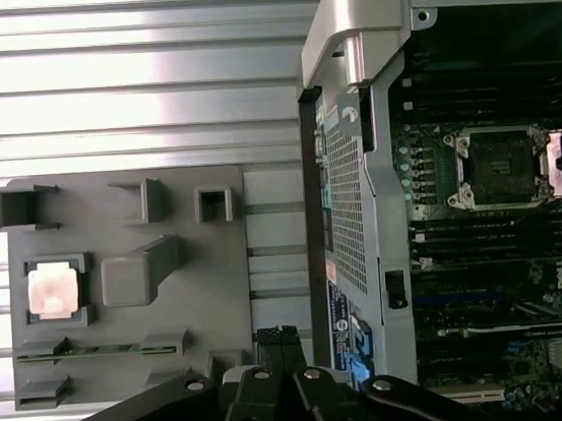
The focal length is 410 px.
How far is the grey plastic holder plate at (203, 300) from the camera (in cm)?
37.7
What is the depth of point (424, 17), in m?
0.217
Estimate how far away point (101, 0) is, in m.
0.383
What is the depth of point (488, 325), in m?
0.292
